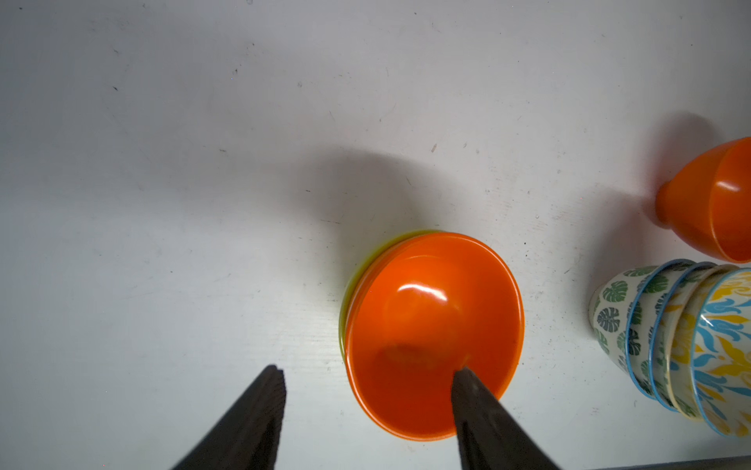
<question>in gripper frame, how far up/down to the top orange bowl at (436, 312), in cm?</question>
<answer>down 5.1</answer>
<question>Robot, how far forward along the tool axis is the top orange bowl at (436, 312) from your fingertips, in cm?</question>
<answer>8.6</answer>
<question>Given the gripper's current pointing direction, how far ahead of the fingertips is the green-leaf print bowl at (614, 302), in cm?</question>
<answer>12.3</answer>
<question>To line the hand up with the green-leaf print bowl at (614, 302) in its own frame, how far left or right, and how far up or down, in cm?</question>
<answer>right 22.1, then down 7.5</answer>
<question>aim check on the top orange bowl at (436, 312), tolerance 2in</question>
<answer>no</answer>
